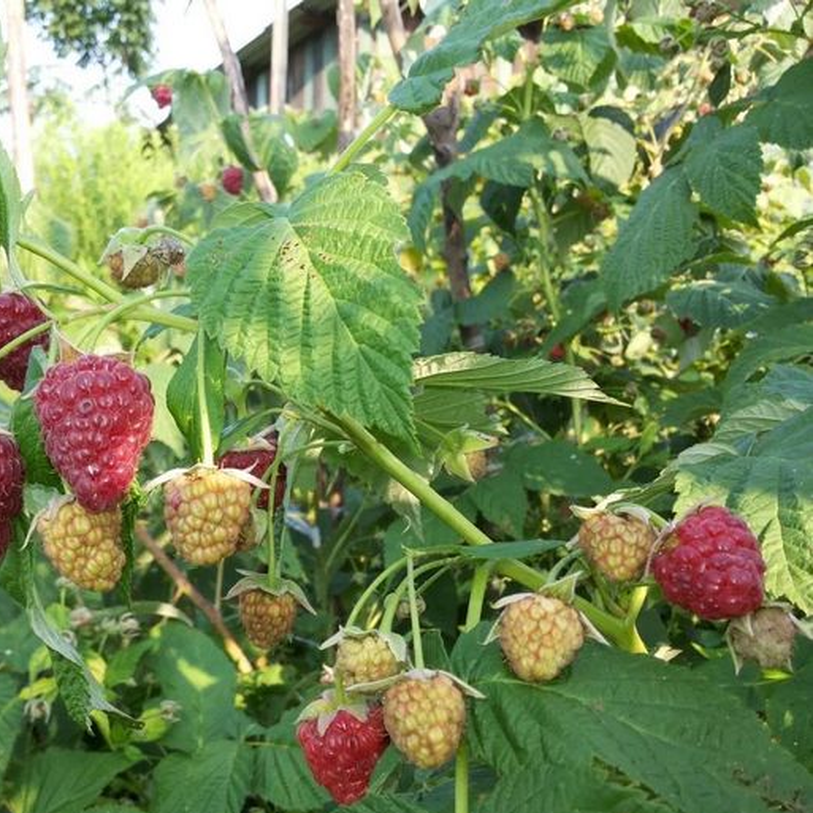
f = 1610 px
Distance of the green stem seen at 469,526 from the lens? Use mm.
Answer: Roughly 265mm.
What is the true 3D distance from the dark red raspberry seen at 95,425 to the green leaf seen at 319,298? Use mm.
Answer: Roughly 38mm.
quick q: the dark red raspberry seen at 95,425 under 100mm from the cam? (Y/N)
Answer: N.
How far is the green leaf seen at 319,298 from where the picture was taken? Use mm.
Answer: Roughly 237mm.
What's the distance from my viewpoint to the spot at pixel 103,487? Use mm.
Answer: Roughly 245mm.
